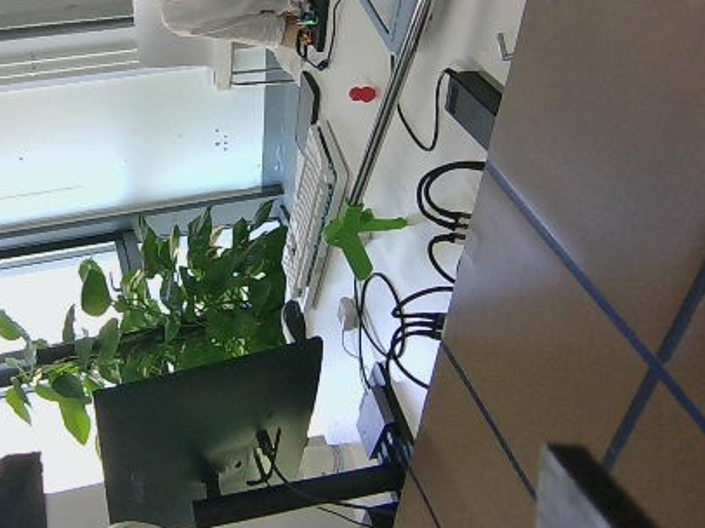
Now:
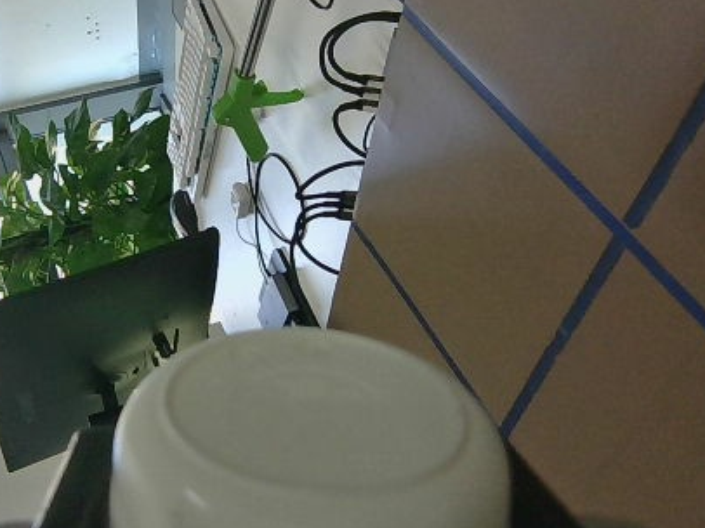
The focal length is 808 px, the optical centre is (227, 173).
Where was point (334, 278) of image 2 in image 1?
[424, 392]
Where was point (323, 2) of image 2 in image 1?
[426, 144]
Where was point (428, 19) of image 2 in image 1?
[506, 175]
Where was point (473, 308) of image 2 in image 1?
[541, 427]
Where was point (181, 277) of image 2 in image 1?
[286, 380]
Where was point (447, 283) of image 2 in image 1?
[519, 403]
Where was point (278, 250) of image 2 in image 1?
[378, 364]
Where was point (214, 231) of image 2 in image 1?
[319, 341]
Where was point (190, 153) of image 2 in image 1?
[302, 267]
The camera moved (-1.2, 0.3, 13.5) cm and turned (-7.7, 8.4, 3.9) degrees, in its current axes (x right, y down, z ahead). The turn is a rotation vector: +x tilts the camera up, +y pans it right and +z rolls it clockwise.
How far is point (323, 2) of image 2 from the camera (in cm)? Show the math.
Same point in image 1: (426, 144)
Lens distortion: small
Corrected for the turn = (426, 144) rotated by (7.7, -8.4, -3.9) degrees = (300, 27)
Shift in y = 27 − 2 = 25 px
Pixels from centre = 27 − 173 = -146 px
Depth = (focal length × move down − pixels from centre × move ahead) ÷ shift = (808 × 0.3 − (-146) × 13.5) ÷ 25 = (242.4 − (-1971)) ÷ 25 = 2213.4 ÷ 25 = 88.5 cm
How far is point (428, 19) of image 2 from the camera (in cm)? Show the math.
Same point in image 1: (506, 175)
Lens distortion: small
Corrected for the turn = (506, 175) rotated by (7.7, -8.4, -3.9) degrees = (377, 53)
Shift in x = 377 − 428 = -51 px
Pixels from centre = 377 − 227 = 150 px
Depth = (focal length × move right − pixels from centre × move ahead) ÷ shift = (808 × (-1.2) − 150 × 13.5) ÷ (-51) = (-969.6 − 2025) ÷ (-51) = -2994.6 ÷ (-51) = 58.7 cm
